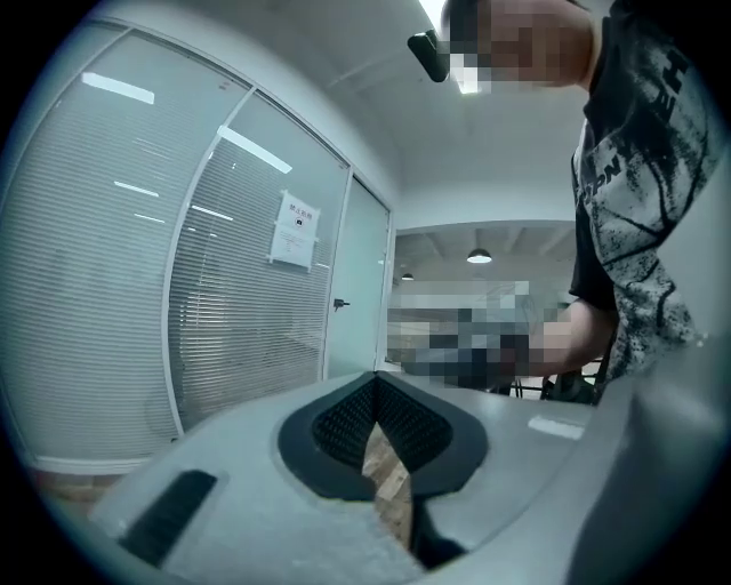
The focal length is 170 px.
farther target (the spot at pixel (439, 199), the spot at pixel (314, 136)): the spot at pixel (439, 199)
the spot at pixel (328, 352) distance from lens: 142.6 cm
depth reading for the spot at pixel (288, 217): 104.8 cm
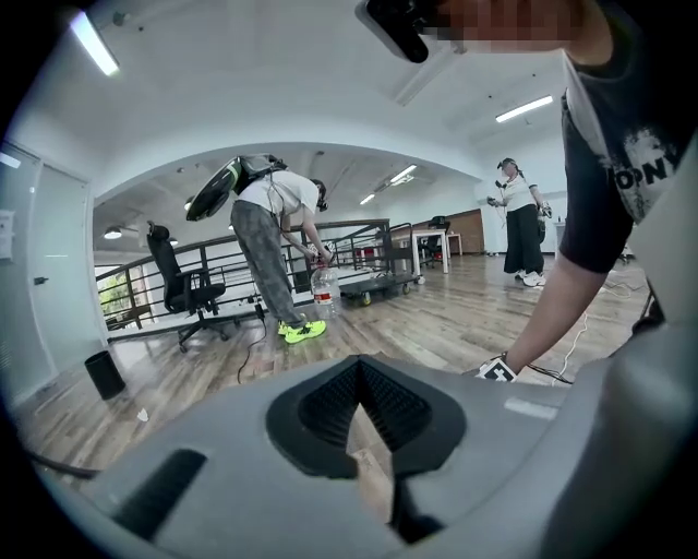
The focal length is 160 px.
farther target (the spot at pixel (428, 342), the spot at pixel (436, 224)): the spot at pixel (436, 224)
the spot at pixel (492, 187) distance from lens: 341.6 cm
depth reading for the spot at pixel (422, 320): 113.8 cm
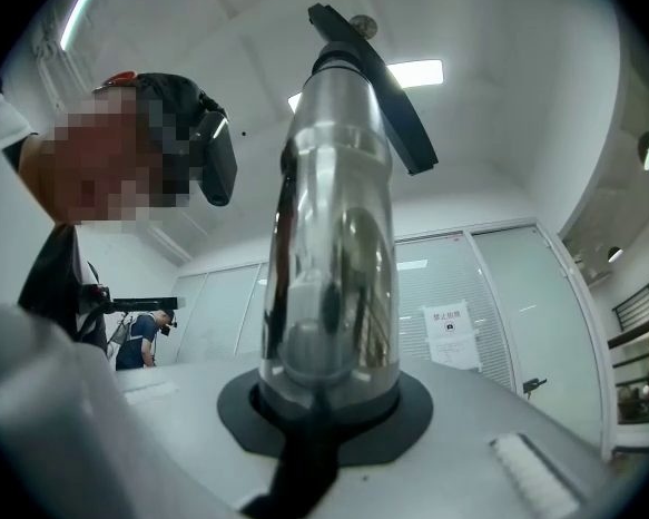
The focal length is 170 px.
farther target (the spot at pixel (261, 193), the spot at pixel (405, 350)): the spot at pixel (261, 193)
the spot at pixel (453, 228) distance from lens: 125.0 cm
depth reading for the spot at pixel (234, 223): 270.2 cm
